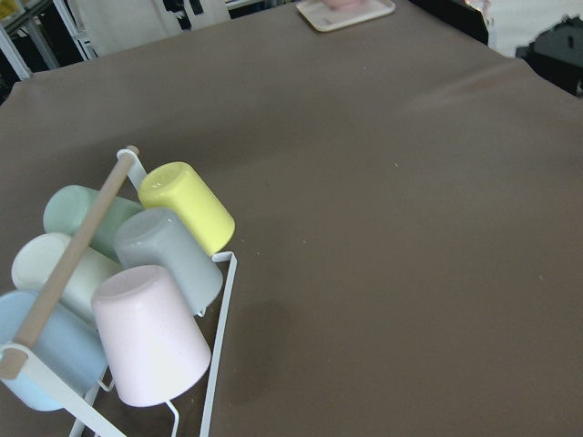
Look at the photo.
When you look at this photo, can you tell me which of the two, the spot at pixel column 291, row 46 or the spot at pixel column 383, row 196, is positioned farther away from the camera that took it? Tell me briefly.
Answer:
That's the spot at pixel column 291, row 46.
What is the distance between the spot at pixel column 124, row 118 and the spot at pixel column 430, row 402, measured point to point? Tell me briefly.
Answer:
86.8 centimeters or so.
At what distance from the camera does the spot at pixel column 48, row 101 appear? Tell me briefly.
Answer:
Around 116.7 centimeters.
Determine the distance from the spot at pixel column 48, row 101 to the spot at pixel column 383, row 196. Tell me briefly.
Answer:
It comes to 104.6 centimeters.
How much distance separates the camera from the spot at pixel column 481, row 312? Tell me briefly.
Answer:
40.0 centimeters, roughly.
